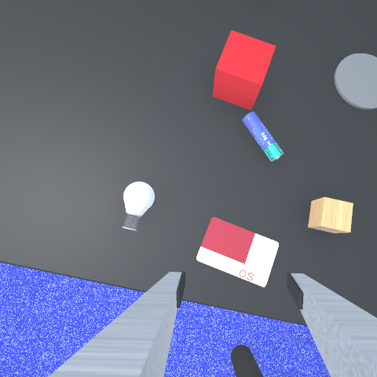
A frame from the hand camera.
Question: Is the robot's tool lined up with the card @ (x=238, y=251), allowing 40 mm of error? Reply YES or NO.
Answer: NO

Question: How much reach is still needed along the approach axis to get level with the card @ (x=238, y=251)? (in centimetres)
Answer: 17.2 cm

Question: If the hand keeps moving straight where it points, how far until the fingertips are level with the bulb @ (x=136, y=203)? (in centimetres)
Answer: 15.1 cm

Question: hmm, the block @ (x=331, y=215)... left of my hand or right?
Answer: Right

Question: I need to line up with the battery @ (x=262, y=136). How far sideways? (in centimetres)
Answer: Right: 4.9 cm

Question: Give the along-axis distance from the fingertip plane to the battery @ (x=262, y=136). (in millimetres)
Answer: 201 mm

